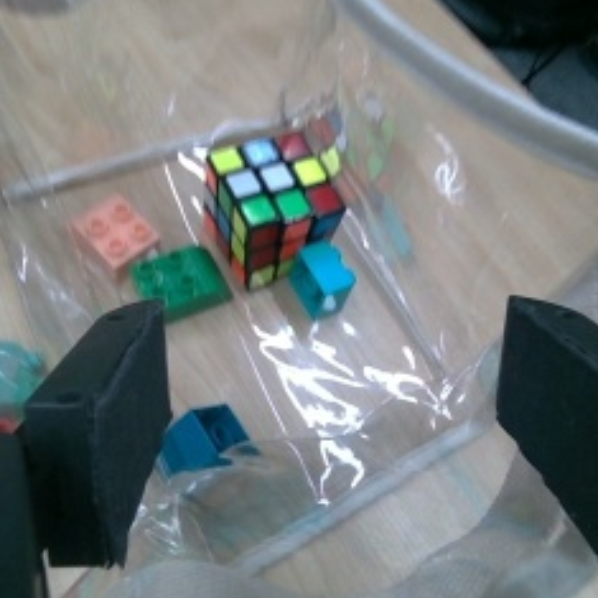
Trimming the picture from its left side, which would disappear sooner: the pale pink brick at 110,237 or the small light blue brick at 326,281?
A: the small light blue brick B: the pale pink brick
B
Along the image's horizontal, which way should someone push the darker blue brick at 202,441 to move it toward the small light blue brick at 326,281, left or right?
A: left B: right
B
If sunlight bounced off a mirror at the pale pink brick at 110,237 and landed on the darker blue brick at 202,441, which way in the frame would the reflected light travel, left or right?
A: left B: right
B
